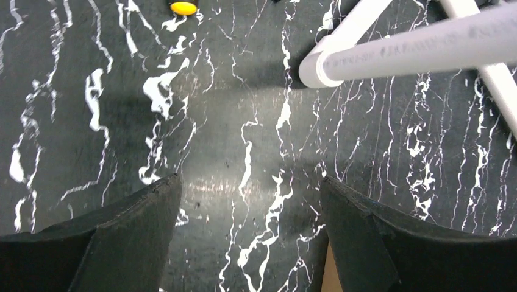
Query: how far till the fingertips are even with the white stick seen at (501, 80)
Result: 199 millimeters
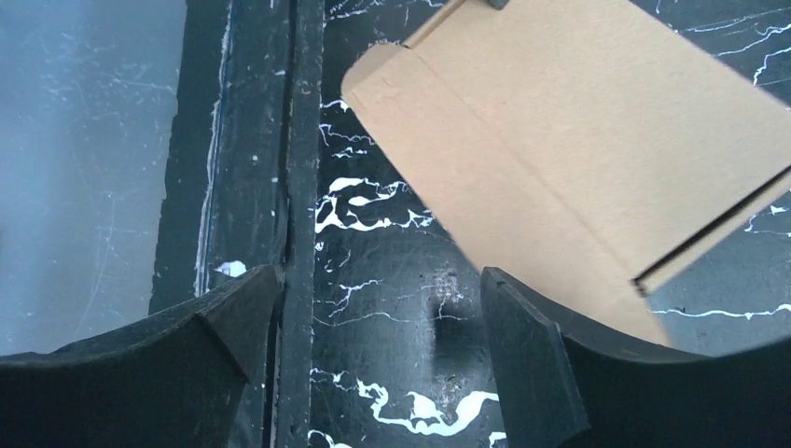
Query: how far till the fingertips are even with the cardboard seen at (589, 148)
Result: 68 millimeters
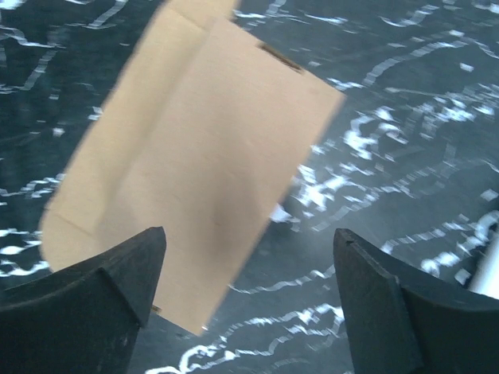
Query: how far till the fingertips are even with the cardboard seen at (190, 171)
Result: 66 millimeters
